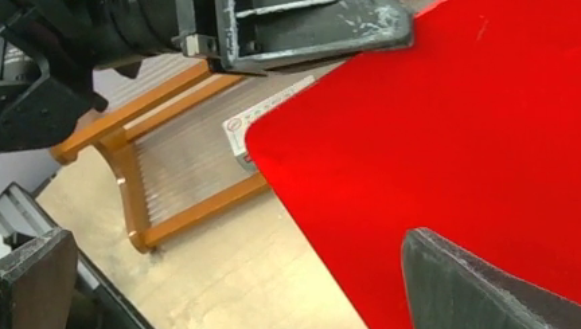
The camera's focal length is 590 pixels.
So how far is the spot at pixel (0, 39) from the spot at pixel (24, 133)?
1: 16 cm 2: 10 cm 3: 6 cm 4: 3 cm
3
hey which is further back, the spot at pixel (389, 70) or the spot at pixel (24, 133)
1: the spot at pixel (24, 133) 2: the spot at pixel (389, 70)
1
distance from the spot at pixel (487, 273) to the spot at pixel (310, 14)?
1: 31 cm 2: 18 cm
2
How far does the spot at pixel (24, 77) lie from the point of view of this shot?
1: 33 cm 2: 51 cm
1
